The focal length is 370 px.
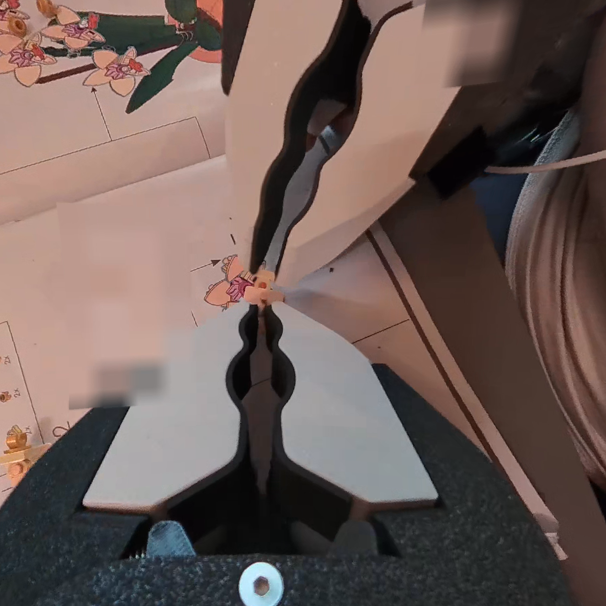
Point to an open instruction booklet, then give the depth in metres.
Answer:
[22,140], 0.152 metres

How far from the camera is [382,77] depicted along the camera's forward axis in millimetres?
107

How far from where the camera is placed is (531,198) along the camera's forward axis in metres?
0.23

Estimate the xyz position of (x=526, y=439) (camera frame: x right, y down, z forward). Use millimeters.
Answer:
(84, 53, 147)

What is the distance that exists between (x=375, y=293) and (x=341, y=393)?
0.08 meters

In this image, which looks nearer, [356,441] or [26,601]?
[26,601]

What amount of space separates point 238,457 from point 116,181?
138 millimetres

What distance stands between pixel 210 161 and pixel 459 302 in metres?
0.12

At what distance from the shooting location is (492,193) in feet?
0.81

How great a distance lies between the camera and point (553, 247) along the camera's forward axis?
0.664ft

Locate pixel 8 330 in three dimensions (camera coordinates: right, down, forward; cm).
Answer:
(-11.4, 1.1, 13.0)

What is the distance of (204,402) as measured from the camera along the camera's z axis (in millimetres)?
81

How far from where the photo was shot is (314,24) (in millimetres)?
108

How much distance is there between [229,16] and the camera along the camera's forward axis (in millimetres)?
113

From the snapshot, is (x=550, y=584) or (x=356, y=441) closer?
(x=550, y=584)

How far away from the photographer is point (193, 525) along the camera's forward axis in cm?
6.4

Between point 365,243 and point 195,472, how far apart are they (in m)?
0.12
